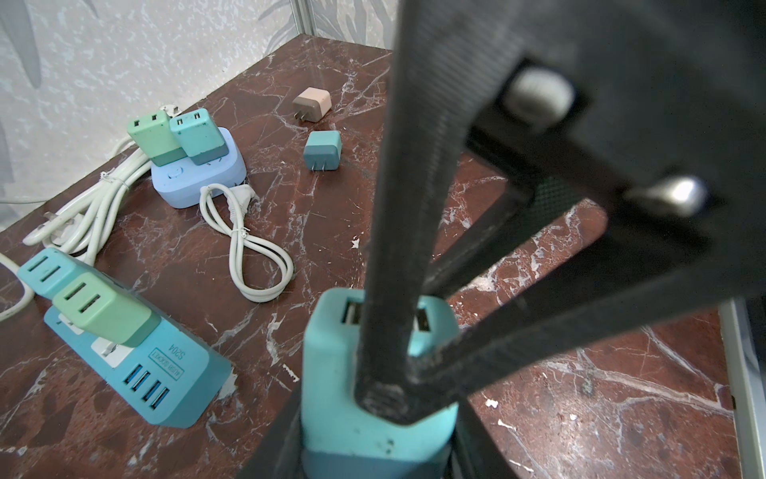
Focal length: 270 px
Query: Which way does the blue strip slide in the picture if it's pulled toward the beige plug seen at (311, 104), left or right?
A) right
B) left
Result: A
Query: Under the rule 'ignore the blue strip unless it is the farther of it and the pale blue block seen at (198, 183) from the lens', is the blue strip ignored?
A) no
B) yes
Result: B
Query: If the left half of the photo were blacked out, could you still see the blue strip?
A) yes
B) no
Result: B
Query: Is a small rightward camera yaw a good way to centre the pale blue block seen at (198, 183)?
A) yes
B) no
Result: B
